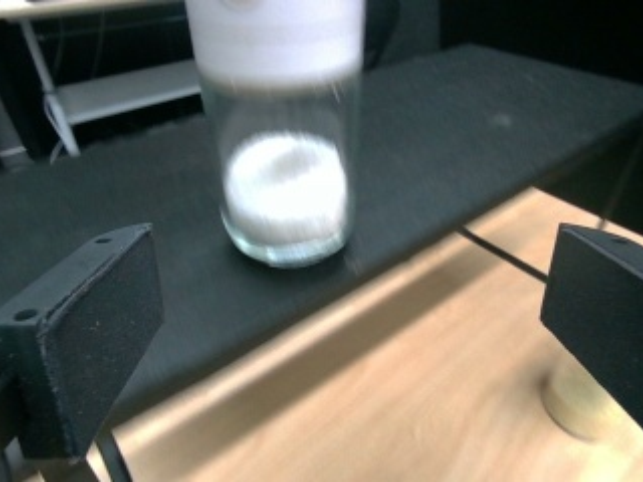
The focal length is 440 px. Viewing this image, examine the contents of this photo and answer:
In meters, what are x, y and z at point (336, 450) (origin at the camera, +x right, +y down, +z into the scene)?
(0.011, 0.155, 0.321)

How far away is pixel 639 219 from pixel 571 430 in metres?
0.498

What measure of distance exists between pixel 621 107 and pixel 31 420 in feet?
1.290

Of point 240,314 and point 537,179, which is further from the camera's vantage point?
point 537,179

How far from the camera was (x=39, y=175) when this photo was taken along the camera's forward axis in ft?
0.858

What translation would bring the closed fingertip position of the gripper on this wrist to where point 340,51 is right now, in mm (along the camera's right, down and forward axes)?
(-1, -72, 50)

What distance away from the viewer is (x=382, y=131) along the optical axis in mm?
289

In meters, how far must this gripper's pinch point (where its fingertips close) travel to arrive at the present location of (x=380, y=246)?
0.088

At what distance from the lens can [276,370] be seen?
37.6 cm

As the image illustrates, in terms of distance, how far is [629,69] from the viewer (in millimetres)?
645

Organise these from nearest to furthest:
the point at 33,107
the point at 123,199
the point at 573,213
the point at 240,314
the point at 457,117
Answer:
1. the point at 240,314
2. the point at 123,199
3. the point at 457,117
4. the point at 573,213
5. the point at 33,107

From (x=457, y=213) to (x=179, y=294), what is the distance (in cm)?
13.6

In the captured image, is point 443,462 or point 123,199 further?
point 443,462

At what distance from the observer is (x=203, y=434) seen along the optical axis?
0.328m

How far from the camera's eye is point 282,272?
19.1cm

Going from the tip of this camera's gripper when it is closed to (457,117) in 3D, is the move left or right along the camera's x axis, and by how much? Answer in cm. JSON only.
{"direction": "right", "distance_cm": 8.7}

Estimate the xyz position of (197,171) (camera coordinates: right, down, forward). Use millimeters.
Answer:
(-75, -42, 262)

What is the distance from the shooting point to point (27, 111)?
198.1cm

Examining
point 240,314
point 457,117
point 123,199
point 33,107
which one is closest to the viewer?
point 240,314

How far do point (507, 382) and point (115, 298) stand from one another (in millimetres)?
369

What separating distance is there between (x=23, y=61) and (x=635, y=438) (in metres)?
2.437

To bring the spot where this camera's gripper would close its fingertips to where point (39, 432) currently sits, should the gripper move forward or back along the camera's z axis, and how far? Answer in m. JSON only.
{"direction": "back", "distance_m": 0.049}

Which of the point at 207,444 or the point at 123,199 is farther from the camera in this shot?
the point at 207,444

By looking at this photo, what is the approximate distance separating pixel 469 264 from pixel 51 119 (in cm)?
204.8

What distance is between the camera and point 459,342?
404 mm

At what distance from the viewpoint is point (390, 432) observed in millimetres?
333

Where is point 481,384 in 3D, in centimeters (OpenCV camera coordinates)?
(13.5, 12.1, 36.8)
